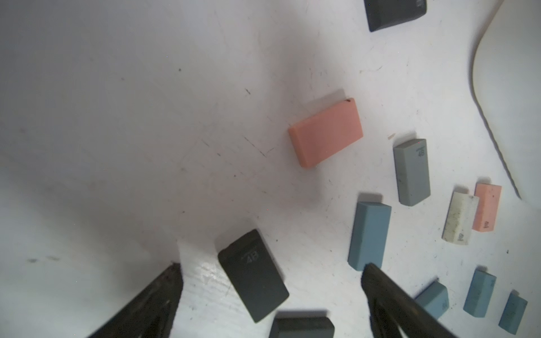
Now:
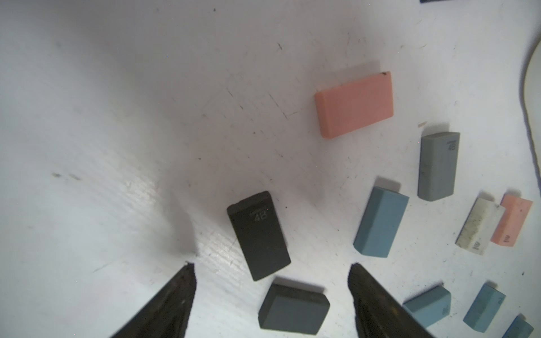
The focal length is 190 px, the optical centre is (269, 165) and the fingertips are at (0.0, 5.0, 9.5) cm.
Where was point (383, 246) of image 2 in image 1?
[376, 256]
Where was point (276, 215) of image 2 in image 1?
[268, 250]
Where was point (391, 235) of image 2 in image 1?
[381, 245]
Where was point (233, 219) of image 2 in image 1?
[225, 265]
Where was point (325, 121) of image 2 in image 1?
[301, 152]
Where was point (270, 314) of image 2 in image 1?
out of view
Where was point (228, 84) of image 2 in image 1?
[202, 135]
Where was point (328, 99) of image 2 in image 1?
[301, 132]
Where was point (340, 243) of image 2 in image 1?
[334, 263]
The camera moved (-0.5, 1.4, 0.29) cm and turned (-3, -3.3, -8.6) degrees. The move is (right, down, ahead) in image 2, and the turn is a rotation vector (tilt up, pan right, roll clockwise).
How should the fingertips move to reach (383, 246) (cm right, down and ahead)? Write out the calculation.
Match in image 1: (376, 256)
Lens distortion: small
With the camera's turn undone = (376, 256) rotated by (3, 3.3, 8.6) degrees = (373, 263)
Parallax in y = 263 - 246 = 17 px
Pixels from centre = 263 - 165 = 98 px
Depth = (focal length × move down - pixels from centre × move ahead) / parallax = (190 × 1.4 - 98 × 0.29) / 17 = (266 - 28.42) / 17 = 237.58 / 17 = 14.0 cm
Right of the camera ≈ 8.5 cm
Down from the camera ≈ 5.6 cm
Offset = (right, down, depth) - fingertips = (8.5, 5.6, 14.0) - (0.0, 5.0, 9.5) = (8.5, 0.6, 4.5) cm
Is that point where the fingertips would close? no
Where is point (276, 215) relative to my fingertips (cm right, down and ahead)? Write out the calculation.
Match in image 1: (268, 250)
Lens distortion: small, but non-square pixels can throw off triangulation
Estimated depth ≈ 10.8 cm
Right of the camera = (x - centre x) × depth / focal length = (276 - 269) × 10.8 / 190 = 0.4 cm
Down from the camera = (y - centre y) × depth / focal length = (215 - 165) × 10.8 / 190 = 2.8 cm
Offset = (right, down, depth) - fingertips = (0.4, 2.8, 10.8) - (0.0, 5.0, 9.5) = (0.4, -2.2, 1.3) cm
Is that point where the fingertips would close? no
